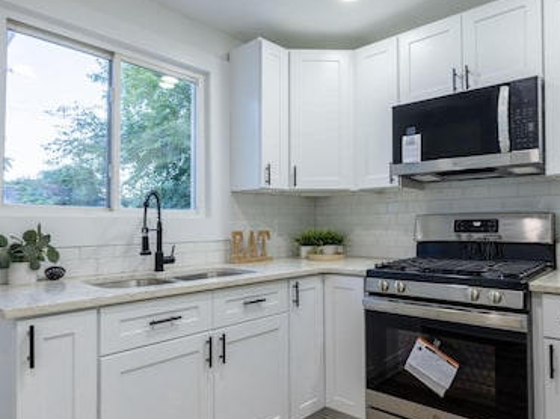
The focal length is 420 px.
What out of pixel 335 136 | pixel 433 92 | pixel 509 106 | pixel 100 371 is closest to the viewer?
pixel 100 371

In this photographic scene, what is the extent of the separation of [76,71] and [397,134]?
1.81 m

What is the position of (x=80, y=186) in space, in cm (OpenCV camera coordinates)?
(-104, -12, 238)

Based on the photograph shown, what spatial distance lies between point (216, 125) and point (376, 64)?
1131mm

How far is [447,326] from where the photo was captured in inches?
71.8

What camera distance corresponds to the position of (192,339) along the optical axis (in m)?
1.85

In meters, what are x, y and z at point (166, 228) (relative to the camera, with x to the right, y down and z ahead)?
(-0.65, 0.11, 2.58)

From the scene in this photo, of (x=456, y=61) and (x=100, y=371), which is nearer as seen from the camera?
(x=100, y=371)

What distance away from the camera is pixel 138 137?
261 centimetres

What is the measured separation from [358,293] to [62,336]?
140cm

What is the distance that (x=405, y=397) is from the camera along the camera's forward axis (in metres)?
1.97

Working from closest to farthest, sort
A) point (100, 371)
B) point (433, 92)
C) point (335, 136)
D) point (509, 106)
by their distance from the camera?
point (100, 371) → point (509, 106) → point (433, 92) → point (335, 136)

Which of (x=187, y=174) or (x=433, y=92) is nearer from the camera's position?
(x=433, y=92)

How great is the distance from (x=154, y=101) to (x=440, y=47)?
1.74 meters

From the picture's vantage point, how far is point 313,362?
93.4 inches

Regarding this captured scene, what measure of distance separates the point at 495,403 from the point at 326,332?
0.98m

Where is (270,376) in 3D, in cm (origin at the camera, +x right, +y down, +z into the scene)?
(-4, 86, 216)

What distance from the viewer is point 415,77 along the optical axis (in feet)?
8.04

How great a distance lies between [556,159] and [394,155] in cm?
85

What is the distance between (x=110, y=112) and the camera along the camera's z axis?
2.50 meters

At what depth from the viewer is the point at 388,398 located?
6.70ft

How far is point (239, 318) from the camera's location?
6.66ft

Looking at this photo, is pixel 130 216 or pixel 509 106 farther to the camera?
pixel 130 216
